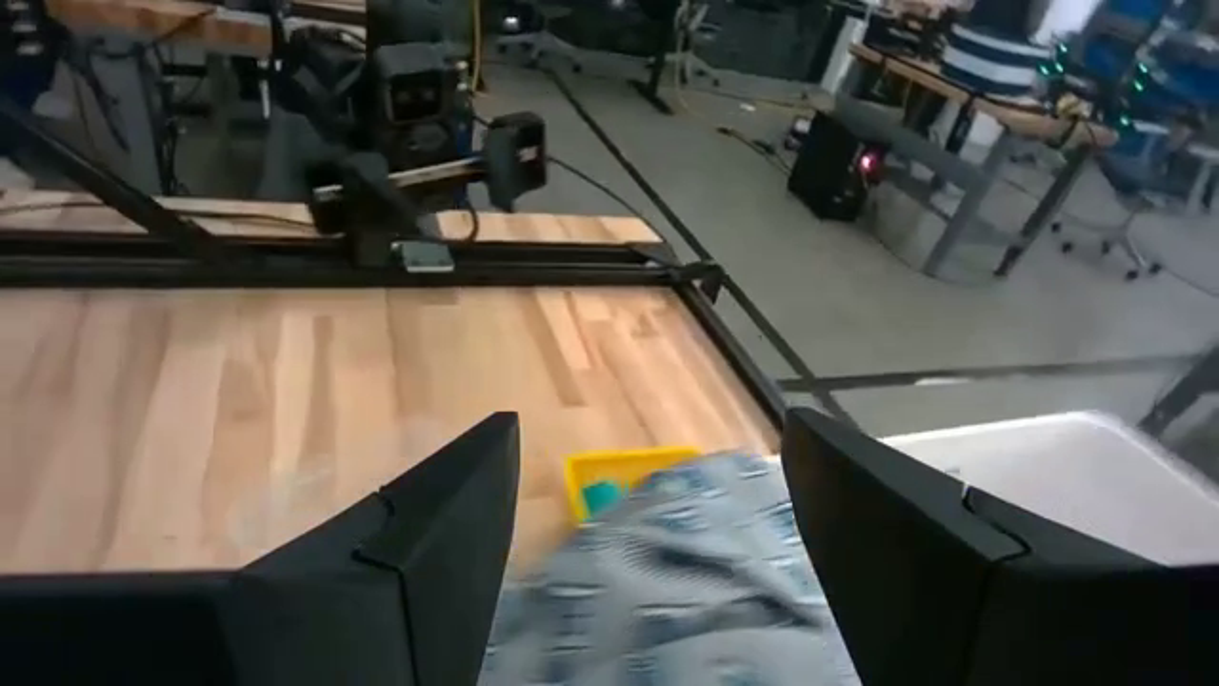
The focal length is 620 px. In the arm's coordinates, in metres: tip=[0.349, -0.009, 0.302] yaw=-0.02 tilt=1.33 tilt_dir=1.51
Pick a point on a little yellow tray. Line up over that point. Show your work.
Little yellow tray: at (619, 467)
Where the gripper would land: below the picture
Offset right in the picture ≈ 0.044 m
Offset up in the picture ≈ 0.255 m
Picture right, in the arm's axes = (cos(yaw), sin(yaw)) = (cos(-0.02), sin(-0.02)) = (1.000, -0.020)
Picture up, in the arm's axes = (-sin(yaw), cos(yaw)) = (0.020, 1.000)
Move = offset right × picture right + offset up × picture up = 0.044 × (1.000, -0.020) + 0.255 × (0.020, 1.000) = (0.049, 0.254) m
New position = tip + move = (0.349, -0.009) + (0.049, 0.254) = (0.398, 0.245) m
Distance to move = √(0.049² + 0.254²) = 0.259 m
Lined up already (within 0.02 m)? 0.259 ≥ 0.02, so no
